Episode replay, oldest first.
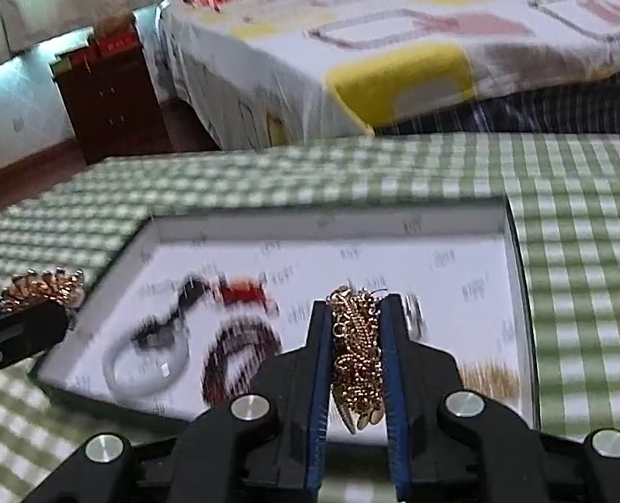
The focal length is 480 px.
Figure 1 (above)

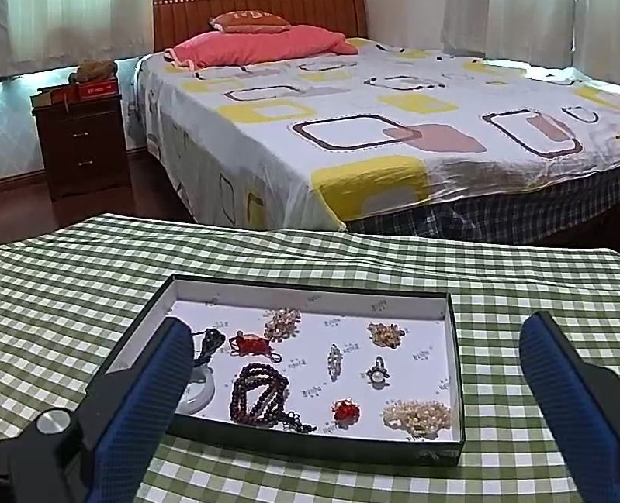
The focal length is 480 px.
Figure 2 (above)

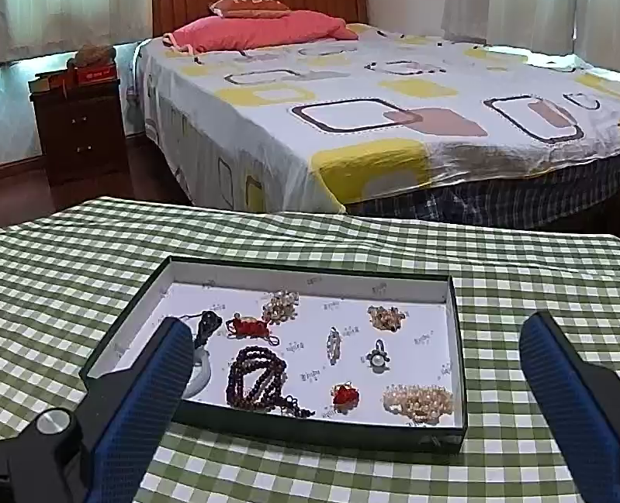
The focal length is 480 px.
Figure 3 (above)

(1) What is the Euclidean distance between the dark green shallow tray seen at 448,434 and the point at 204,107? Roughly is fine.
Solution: about 109cm
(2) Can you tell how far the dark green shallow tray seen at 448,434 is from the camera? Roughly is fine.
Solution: about 33cm
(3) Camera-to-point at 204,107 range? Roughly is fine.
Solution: about 121cm
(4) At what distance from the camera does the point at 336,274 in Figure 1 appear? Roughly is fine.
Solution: about 37cm
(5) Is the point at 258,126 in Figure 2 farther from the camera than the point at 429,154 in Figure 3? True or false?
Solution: true
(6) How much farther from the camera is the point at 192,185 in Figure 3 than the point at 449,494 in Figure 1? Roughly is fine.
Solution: 140cm
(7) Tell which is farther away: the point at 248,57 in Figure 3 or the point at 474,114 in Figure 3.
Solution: the point at 248,57 in Figure 3
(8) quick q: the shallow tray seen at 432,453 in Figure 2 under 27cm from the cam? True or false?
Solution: false
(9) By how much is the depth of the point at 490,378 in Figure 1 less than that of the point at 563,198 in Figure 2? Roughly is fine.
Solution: 80cm
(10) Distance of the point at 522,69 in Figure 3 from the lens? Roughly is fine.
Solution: about 153cm
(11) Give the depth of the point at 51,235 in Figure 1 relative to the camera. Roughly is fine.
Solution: about 53cm
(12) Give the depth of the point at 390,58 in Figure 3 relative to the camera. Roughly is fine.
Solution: about 167cm
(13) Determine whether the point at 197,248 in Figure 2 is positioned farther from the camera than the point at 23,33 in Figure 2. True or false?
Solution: false
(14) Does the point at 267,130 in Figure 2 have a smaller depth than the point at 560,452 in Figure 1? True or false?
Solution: false
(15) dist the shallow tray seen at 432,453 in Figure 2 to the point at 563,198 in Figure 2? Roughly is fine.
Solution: about 91cm
